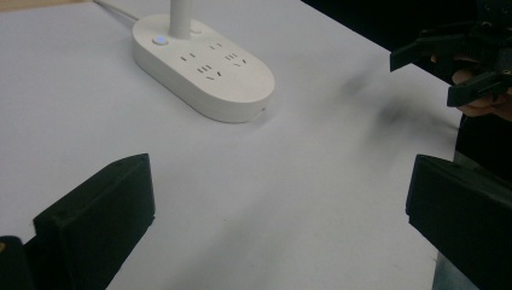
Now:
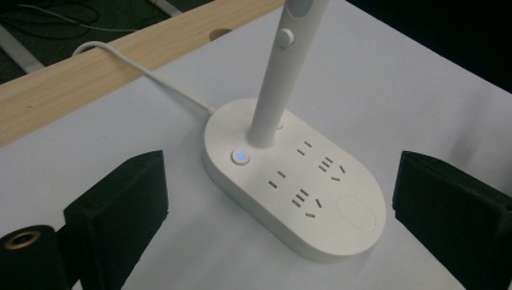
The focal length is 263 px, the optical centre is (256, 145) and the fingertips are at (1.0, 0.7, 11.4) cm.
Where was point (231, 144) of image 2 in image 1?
[154, 34]
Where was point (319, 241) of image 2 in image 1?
[214, 91]
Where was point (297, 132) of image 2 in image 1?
[212, 37]
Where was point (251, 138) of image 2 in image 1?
[170, 32]
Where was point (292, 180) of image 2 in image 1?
[200, 59]
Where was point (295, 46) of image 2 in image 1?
out of view
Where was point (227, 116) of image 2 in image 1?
[154, 20]
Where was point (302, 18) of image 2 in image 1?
out of view
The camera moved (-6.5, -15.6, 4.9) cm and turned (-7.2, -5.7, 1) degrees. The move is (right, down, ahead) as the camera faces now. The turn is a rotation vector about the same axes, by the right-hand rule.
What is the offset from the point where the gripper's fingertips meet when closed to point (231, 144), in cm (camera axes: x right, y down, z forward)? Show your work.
In image 1: (154, 34)
Lens distortion: small
Without the rotation = (154, 34) rotated by (7.2, 5.7, -1) degrees = (176, -1)
Shift in y = -1 - 144 = -145 px
Pixels from centre = -1 - 145 = -146 px
Depth = (focal length * move down - pixels from centre * move ahead) / shift = (263 * (-15.6) - (-146) * 4.9) / (-145) = (-4102.8 - (-715.4)) / (-145) = -3387.4 / (-145) = 23.4 cm
Right of the camera = (x - centre x) * depth / focal length = (231 - 256) * 23.4 / 263 = -2.2 cm
Down from the camera = (y - centre y) * depth / focal length = (144 - 145) * 23.4 / 263 = -0.1 cm
From the fingertips = (right, down, depth) - fingertips = (-2.2, -0.1, 23.4) - (1.0, 0.7, 11.4) = (-3.2, -0.8, 12.0) cm
Between the fingers? no
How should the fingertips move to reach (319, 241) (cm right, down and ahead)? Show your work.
In image 1: (214, 91)
Lens distortion: small
Without the rotation = (214, 91) rotated by (7.2, 5.7, -1) degrees = (238, 57)
Shift in y = 57 - 241 = -184 px
Pixels from centre = 57 - 145 = -88 px
Depth = (focal length * move down - pixels from centre * move ahead) / shift = (263 * (-15.6) - (-88) * 4.9) / (-184) = (-4102.8 - (-431.2)) / (-184) = -3671.6 / (-184) = 20.0 cm
Right of the camera = (x - centre x) * depth / focal length = (319 - 256) * 20.0 / 263 = 4.8 cm
Down from the camera = (y - centre y) * depth / focal length = (241 - 145) * 20.0 / 263 = 7.3 cm
From the fingertips = (right, down, depth) - fingertips = (4.8, 7.3, 20.0) - (1.0, 0.7, 11.4) = (3.8, 6.6, 8.6) cm
Between the fingers? no
